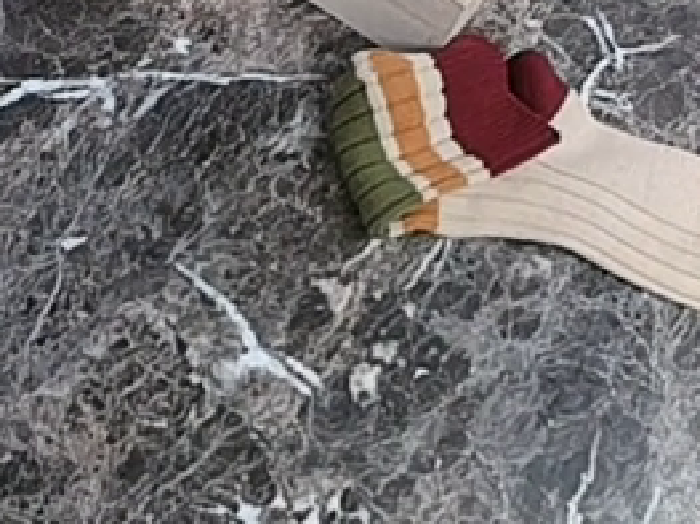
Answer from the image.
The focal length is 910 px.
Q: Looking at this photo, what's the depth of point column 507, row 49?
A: 41.6 centimetres
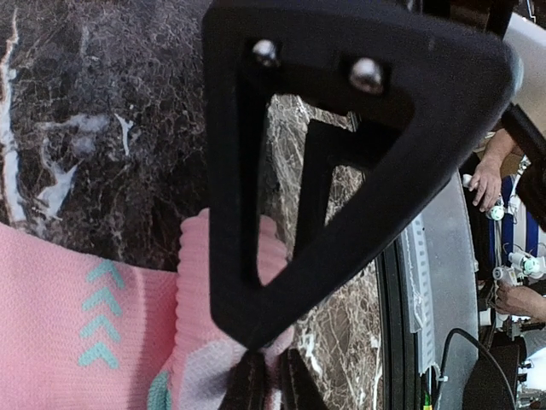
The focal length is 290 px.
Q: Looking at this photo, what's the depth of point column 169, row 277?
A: 10.0 centimetres
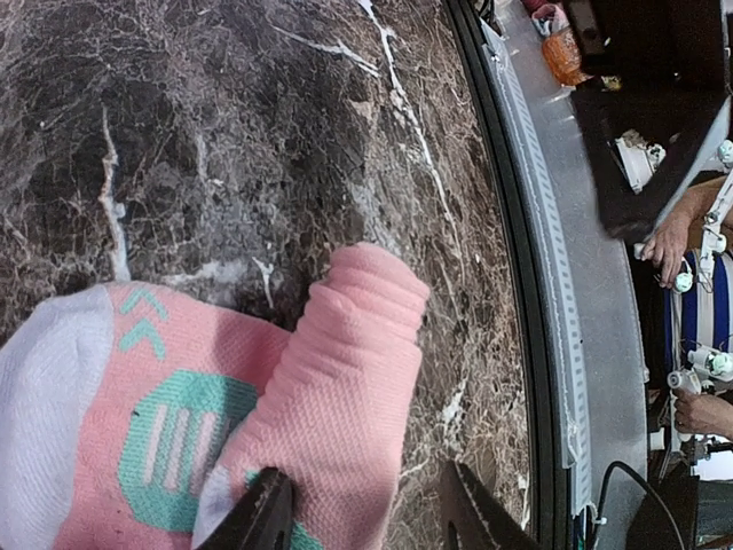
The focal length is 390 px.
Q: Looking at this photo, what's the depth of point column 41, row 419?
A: 6.2 centimetres
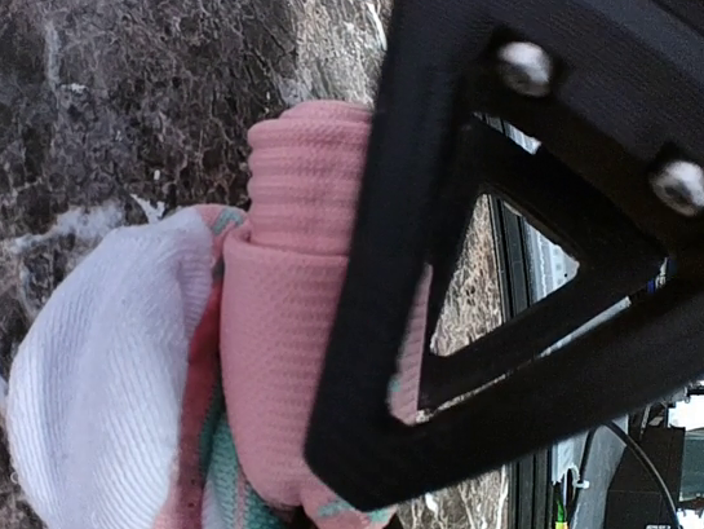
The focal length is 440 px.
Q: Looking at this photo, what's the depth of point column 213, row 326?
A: 7.6 centimetres
